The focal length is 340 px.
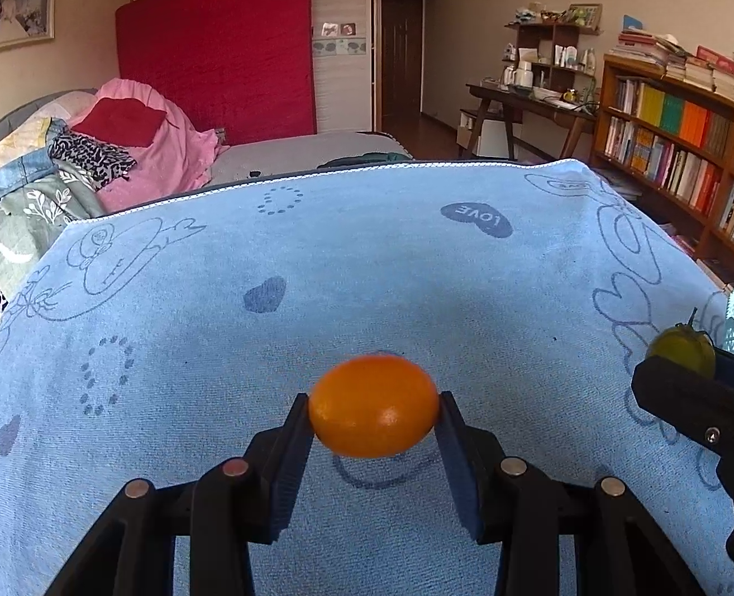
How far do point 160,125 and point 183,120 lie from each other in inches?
12.31

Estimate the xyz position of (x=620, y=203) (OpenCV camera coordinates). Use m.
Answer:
(0.361, -0.141, 0.380)

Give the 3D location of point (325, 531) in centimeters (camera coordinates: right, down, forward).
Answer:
(-1.9, 10.2, 12.5)

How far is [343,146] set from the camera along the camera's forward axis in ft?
5.85

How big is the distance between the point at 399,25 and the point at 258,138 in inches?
137.46

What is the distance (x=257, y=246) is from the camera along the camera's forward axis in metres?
0.29

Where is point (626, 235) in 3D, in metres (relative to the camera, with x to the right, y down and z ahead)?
(0.298, -0.076, 0.309)

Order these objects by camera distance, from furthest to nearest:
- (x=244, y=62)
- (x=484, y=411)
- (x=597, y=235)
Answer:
(x=244, y=62) → (x=597, y=235) → (x=484, y=411)

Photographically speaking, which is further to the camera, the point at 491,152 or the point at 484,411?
the point at 491,152

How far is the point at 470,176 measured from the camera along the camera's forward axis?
419mm

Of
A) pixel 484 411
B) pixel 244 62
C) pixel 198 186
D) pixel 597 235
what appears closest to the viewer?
pixel 484 411

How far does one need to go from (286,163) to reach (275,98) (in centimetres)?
144.3

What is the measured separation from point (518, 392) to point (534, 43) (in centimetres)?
286.3

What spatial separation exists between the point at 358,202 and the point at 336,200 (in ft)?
0.08

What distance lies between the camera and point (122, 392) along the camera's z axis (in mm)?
169

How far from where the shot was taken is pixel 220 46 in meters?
2.11

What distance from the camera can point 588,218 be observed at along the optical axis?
32.2 cm

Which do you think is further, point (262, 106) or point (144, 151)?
point (262, 106)

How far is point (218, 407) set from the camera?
170mm

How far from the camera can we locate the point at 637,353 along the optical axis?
191mm

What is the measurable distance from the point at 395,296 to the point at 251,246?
0.447ft

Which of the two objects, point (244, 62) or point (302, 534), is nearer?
point (302, 534)

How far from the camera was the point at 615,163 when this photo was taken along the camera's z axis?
4.277ft
